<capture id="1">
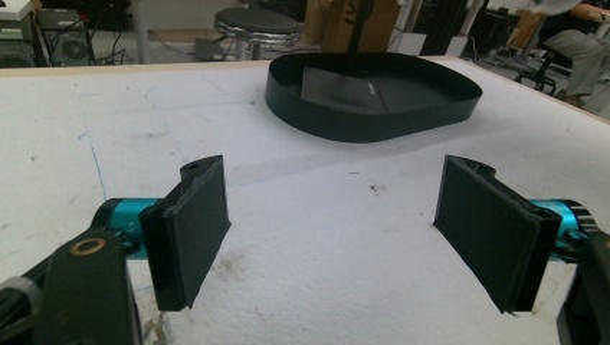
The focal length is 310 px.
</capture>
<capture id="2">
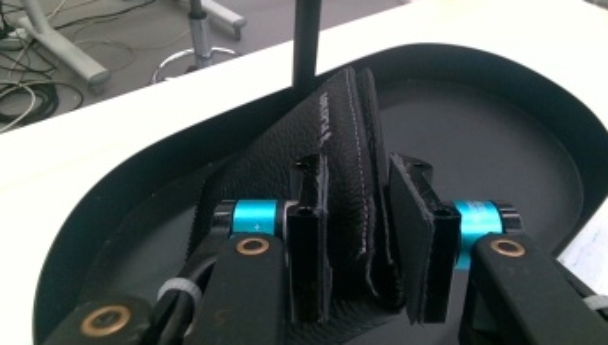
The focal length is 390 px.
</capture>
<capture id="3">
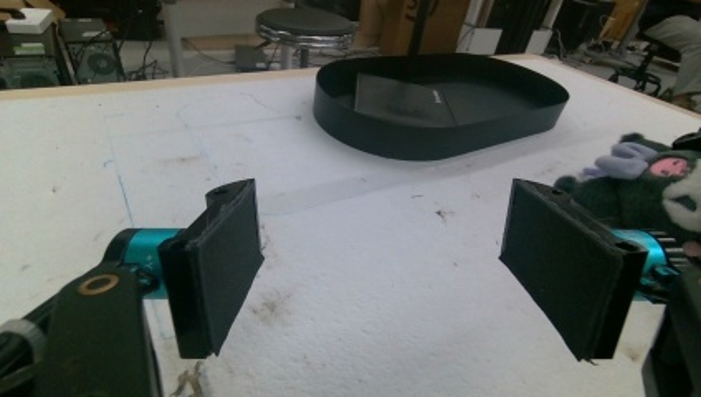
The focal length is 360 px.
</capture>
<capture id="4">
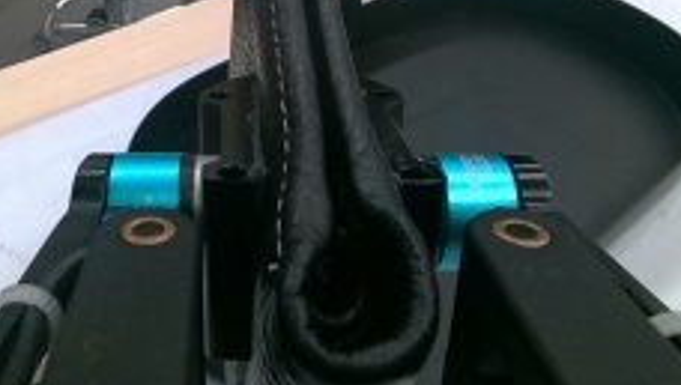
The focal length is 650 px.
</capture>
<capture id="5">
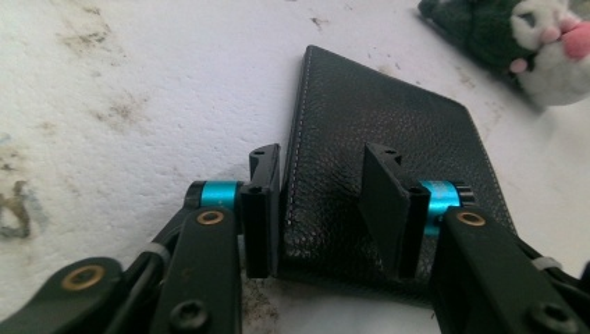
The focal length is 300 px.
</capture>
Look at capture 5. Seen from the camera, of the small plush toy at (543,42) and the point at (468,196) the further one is the small plush toy at (543,42).
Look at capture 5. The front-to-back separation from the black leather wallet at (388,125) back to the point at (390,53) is 2.2 in.
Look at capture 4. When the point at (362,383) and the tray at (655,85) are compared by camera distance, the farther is the tray at (655,85).
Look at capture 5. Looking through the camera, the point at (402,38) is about 8.4 in away.
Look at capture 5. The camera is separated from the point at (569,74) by 7.8 in.
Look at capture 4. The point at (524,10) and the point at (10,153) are 11.3 in apart.
